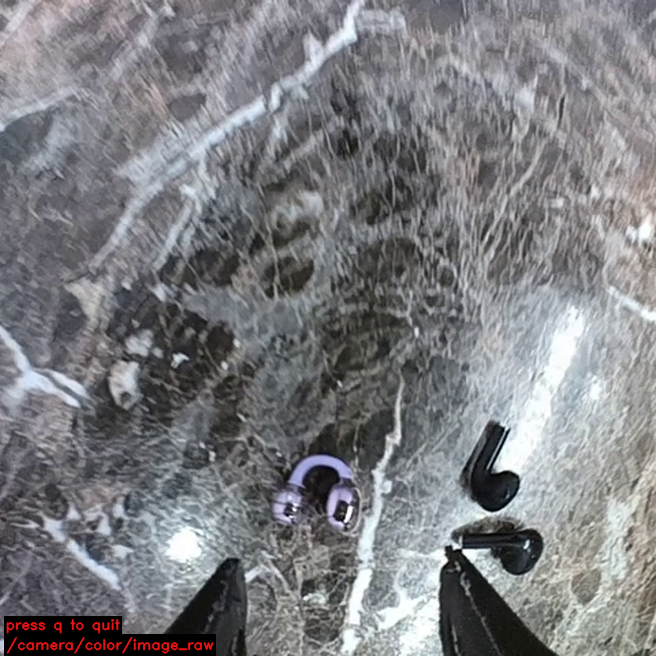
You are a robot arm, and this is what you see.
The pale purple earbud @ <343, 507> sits 56 mm from the gripper's fingertips.
